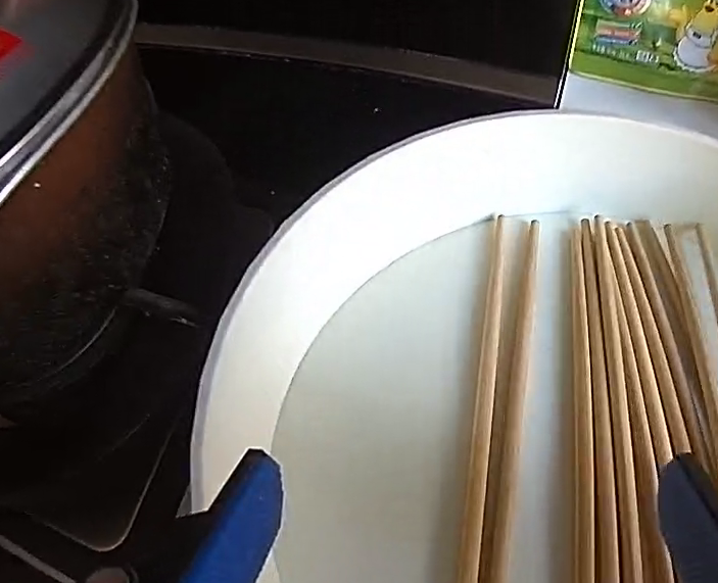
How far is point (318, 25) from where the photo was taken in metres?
0.41

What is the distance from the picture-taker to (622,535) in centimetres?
20.5

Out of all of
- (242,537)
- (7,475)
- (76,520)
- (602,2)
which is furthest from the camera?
(602,2)

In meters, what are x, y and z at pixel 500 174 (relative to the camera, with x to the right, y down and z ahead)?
(0.063, -0.053, 0.274)

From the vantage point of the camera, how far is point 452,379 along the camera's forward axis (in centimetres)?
24.9

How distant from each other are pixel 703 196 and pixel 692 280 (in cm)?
4.1

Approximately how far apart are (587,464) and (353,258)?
0.417ft

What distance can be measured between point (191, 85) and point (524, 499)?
35.5cm

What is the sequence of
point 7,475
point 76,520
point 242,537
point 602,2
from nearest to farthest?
point 242,537 → point 7,475 → point 76,520 → point 602,2

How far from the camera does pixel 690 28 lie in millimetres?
353

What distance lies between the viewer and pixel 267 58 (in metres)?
0.43

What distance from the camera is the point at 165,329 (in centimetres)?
26.3

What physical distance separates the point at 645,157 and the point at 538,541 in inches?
6.95

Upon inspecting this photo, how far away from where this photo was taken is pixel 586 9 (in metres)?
0.38

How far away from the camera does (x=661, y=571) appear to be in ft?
0.63

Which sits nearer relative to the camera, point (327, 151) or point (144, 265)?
point (144, 265)

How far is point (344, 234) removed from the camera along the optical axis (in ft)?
0.83

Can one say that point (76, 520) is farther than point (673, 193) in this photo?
No

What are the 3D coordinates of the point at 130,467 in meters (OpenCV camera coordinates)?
(-0.101, 0.074, 0.252)

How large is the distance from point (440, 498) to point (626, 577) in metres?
0.08

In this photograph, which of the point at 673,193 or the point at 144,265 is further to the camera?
the point at 673,193

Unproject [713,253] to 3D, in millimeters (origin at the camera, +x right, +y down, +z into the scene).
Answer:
(174, -19, 273)

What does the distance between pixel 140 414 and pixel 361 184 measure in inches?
5.24
